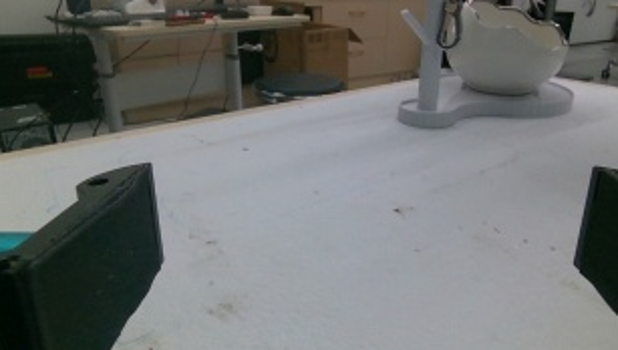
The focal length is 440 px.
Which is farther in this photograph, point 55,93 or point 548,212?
point 55,93

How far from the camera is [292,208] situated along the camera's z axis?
28.0cm

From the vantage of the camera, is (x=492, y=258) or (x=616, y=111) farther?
(x=616, y=111)

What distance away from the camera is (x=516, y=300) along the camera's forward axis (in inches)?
7.83

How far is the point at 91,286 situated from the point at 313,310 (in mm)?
138

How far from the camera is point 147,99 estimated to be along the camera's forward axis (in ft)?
6.665

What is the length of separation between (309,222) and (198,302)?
86 millimetres

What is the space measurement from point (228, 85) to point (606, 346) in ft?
6.778

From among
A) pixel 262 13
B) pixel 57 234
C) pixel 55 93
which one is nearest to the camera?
pixel 57 234

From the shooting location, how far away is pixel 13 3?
2.508 metres

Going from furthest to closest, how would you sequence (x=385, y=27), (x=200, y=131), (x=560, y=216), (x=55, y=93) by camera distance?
(x=385, y=27)
(x=55, y=93)
(x=200, y=131)
(x=560, y=216)

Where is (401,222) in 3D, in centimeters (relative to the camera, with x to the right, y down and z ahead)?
(5.6, 2.8, 26.4)

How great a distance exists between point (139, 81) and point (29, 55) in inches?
32.16

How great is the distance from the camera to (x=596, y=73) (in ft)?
11.604

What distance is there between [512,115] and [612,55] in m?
4.745

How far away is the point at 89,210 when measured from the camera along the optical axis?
0.237 feet

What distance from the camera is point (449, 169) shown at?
33.3cm

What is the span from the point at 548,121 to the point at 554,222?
22.6cm

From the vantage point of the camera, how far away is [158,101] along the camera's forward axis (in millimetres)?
2059

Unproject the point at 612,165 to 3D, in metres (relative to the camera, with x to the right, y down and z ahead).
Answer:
(0.245, -0.007, 0.341)

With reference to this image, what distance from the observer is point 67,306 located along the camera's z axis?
0.063 meters

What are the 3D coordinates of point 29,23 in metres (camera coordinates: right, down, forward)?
(-1.642, -0.895, 2.576)

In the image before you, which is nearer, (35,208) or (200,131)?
(35,208)
